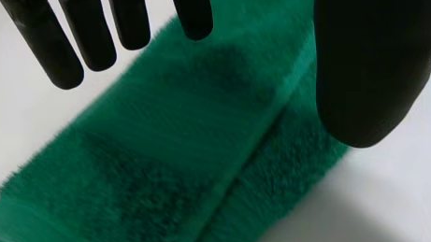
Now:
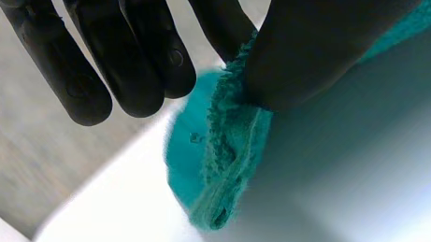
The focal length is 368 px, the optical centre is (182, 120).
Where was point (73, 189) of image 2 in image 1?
out of view
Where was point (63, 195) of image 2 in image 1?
out of view
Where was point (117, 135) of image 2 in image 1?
out of view
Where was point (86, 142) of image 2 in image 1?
out of view
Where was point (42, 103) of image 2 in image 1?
out of view
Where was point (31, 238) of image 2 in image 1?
out of view
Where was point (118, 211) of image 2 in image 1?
out of view
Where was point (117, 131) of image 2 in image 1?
out of view
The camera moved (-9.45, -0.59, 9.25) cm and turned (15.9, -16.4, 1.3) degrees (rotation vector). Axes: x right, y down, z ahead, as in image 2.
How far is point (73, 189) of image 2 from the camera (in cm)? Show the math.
Same point in image 1: out of view, so can't triangulate
Depth by eye ~ 57.5 cm
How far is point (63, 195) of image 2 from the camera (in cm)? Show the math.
Same point in image 1: out of view, so can't triangulate
Depth by eye ~ 57.3 cm
